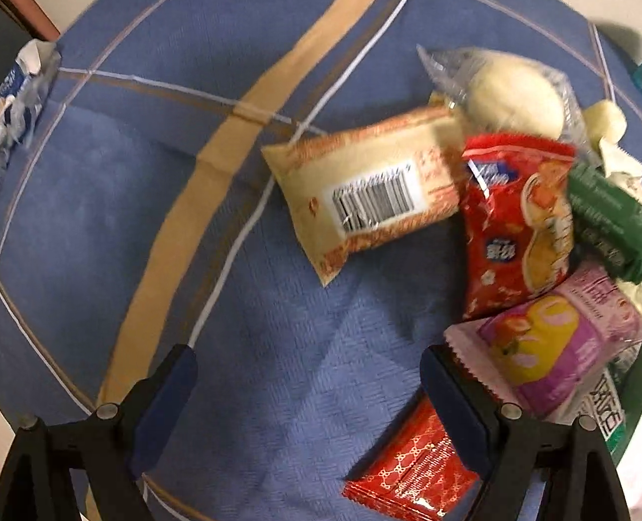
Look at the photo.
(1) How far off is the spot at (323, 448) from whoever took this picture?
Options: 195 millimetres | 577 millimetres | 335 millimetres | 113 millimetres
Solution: 113 millimetres
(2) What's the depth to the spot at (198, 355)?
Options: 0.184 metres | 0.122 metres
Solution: 0.122 metres
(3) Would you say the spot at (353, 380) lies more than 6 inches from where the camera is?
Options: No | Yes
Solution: No
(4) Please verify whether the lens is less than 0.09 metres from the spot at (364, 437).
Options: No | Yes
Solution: No
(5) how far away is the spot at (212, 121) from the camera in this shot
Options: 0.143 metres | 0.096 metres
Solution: 0.143 metres
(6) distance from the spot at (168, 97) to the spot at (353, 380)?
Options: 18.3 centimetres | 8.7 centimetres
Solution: 18.3 centimetres
